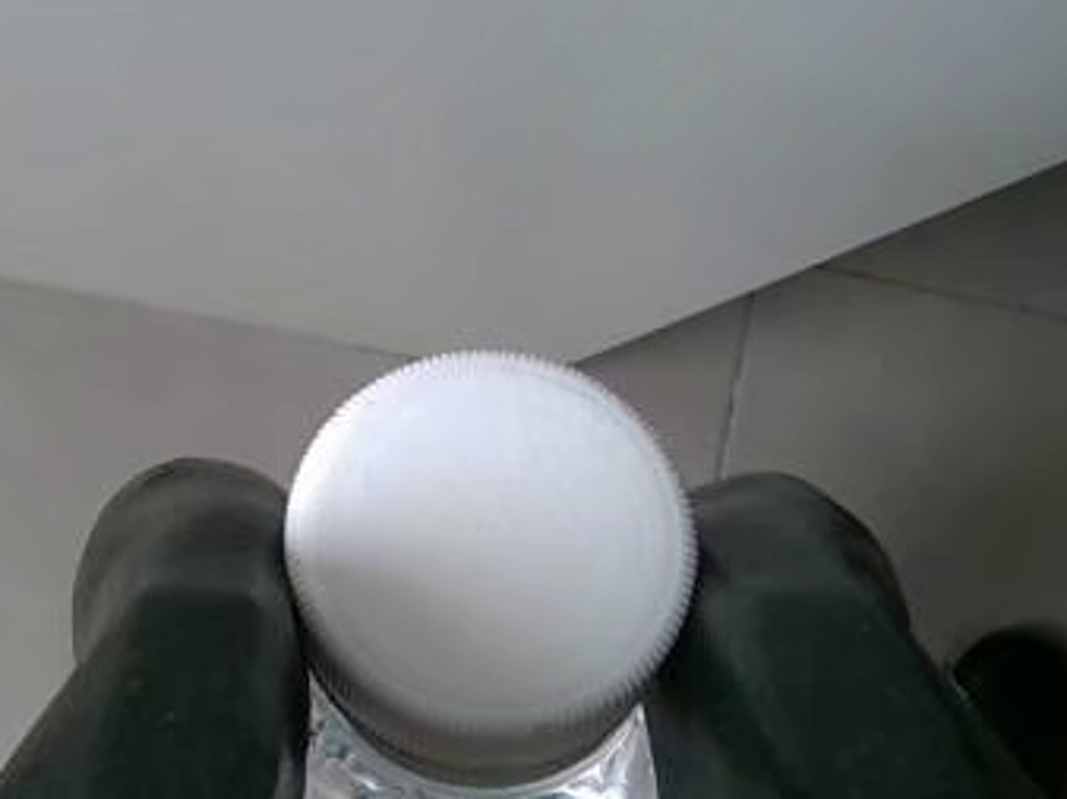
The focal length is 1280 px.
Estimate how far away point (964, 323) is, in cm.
64.9
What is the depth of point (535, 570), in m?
0.082
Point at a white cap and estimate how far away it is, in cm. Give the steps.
Location: (490, 557)
Endpoints: (299, 614), (685, 517)
Span in the image = √((685 - 299)² + (614 - 517)²) = 398 px
Actual span ≈ 2.6 cm
Distance = focal length · actual span / span in the image = 1280 · 2.6 / 398 = 8.4 cm
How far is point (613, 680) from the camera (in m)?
0.080
